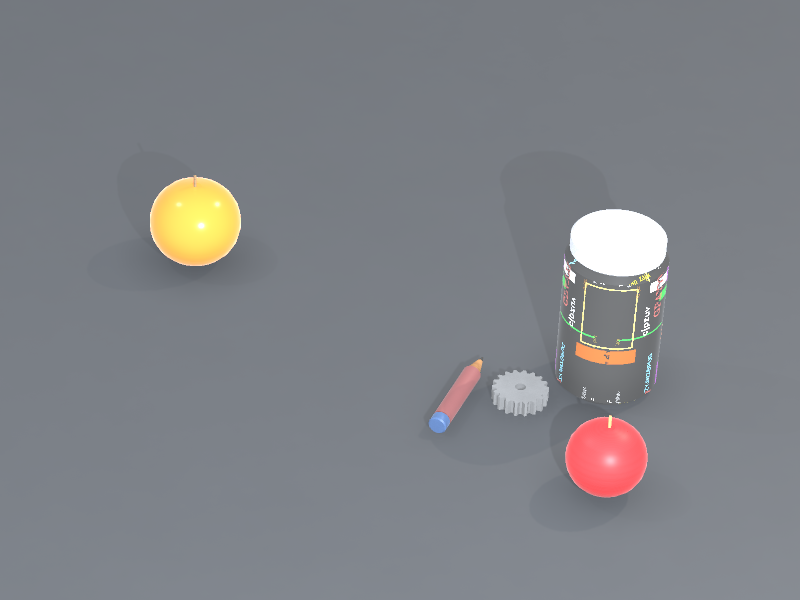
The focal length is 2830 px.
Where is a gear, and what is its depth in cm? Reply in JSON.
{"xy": [520, 393], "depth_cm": 222.6}
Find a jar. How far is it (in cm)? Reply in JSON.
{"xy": [612, 307], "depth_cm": 217.7}
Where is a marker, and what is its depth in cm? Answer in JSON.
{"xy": [456, 397], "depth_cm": 221.6}
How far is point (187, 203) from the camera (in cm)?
233.3
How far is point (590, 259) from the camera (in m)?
2.165
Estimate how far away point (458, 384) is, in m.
2.229
